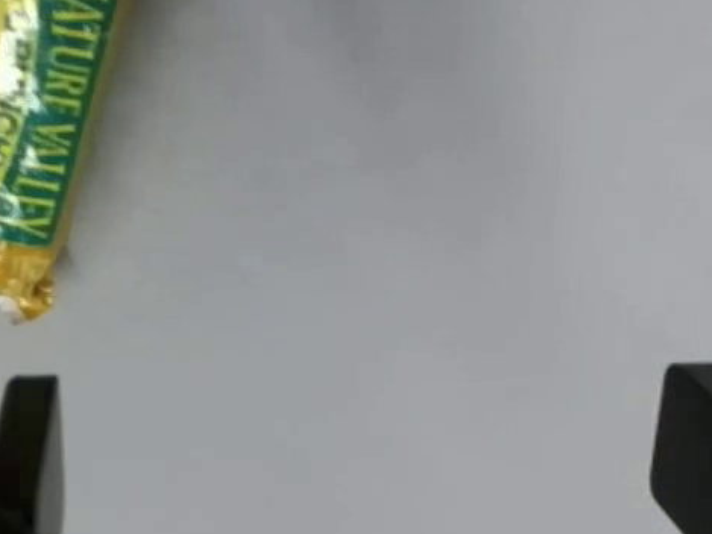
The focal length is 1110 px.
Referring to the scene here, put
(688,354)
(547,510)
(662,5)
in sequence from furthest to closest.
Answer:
(547,510) → (688,354) → (662,5)

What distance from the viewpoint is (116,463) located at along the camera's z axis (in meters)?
0.297

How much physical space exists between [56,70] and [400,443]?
14.7cm

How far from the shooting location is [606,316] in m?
0.277

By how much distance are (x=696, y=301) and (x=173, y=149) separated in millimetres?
127

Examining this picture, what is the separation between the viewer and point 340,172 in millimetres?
246

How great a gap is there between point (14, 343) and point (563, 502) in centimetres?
15.6

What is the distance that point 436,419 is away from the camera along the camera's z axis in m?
0.295

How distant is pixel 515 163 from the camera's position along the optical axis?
0.816 feet

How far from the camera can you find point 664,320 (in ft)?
0.917

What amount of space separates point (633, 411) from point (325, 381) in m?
0.078

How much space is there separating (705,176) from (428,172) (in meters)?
0.058

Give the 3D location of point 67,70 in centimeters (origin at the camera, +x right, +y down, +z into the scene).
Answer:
(-5.3, -3.6, 19.9)

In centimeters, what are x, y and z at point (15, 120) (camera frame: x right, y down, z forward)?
(-6.4, -2.8, 20.3)

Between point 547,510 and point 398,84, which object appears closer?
point 398,84

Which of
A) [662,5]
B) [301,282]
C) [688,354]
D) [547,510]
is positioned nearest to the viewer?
[662,5]

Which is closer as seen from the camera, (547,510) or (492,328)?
(492,328)

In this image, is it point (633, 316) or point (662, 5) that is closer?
point (662, 5)

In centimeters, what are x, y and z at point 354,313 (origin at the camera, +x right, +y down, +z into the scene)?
(-0.1, 1.1, 27.1)

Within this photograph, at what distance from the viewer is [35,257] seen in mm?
225

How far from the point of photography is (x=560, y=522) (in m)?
0.322

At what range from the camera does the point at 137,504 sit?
308 mm

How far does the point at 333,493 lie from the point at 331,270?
78mm
